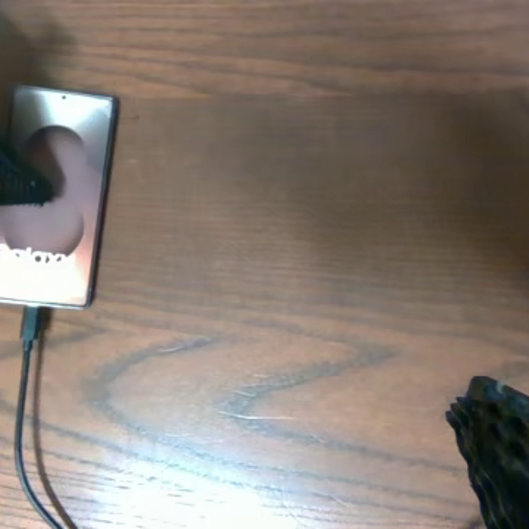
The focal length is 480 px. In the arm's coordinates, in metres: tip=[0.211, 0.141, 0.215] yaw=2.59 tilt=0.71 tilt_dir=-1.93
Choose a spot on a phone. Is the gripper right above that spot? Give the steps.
Phone: pixel (41, 240)
Where the gripper would land: (265, 407)
Offset right in the image ≈ -0.157 m
Offset up in the image ≈ 0.115 m
Image right, in the arm's axes = (cos(yaw), sin(yaw)) = (cos(2.59), sin(2.59)) = (-0.852, 0.524)
Image up, in the arm's axes = (-sin(yaw), cos(yaw)) = (-0.524, -0.852)
Move = offset right × image right + offset up × image up = -0.157 × (-0.852, 0.524) + 0.115 × (-0.524, -0.852) = (0.074, -0.180) m
New position = tip + move = (0.211, 0.141) + (0.074, -0.180) = (0.285, -0.039) m
Length of the move = √(0.074² + (-0.180)²) = 0.195 m
Lined up (within 0.02 m)? 0.195 ≥ 0.02, so no
